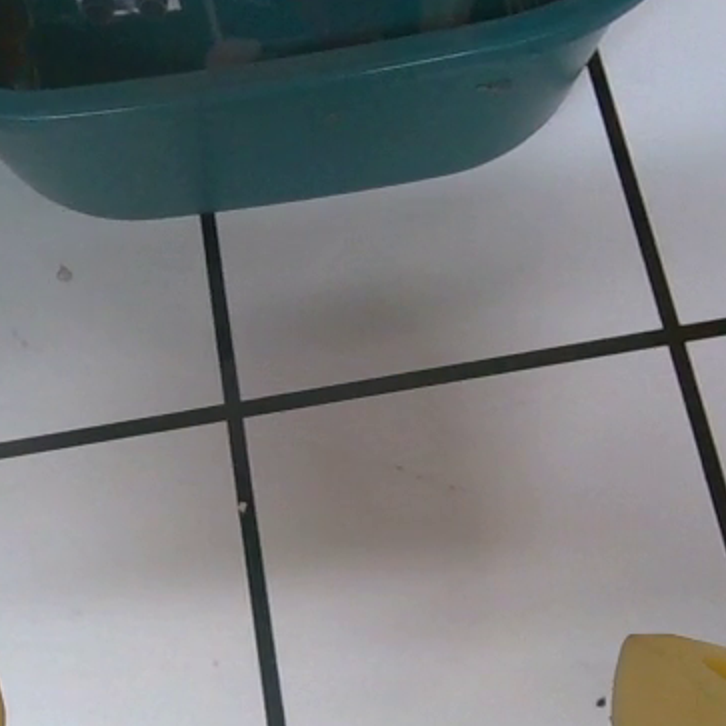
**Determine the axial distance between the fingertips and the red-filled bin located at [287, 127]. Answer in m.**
About 0.077 m

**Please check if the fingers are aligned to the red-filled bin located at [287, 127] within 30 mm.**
No

